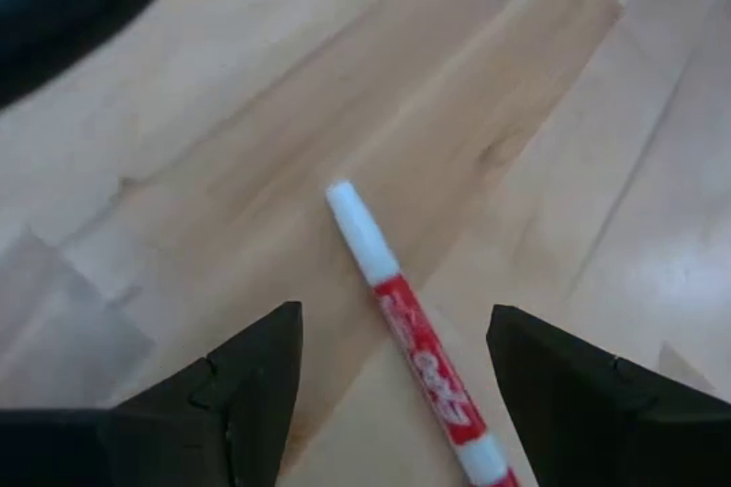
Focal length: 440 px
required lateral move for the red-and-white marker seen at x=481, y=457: right
